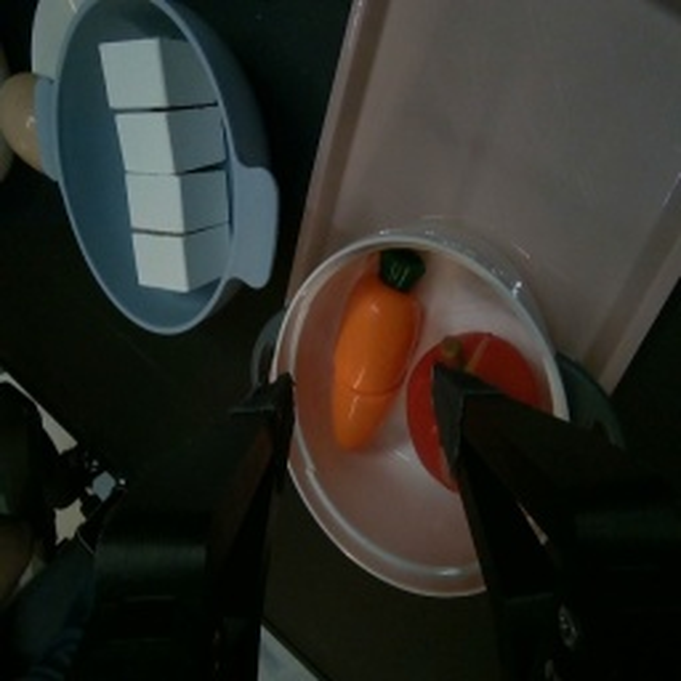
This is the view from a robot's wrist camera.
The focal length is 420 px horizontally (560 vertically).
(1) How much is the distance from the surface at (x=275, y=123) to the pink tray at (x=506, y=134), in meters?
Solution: 0.12 m
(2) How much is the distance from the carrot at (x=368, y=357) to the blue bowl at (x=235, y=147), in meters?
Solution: 0.09 m
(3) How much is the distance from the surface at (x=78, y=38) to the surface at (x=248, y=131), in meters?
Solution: 0.11 m
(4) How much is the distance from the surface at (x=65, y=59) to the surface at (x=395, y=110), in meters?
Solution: 0.17 m
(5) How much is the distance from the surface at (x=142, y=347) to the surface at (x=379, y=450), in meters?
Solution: 0.20 m
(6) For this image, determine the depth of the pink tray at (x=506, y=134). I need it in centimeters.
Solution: 17 cm
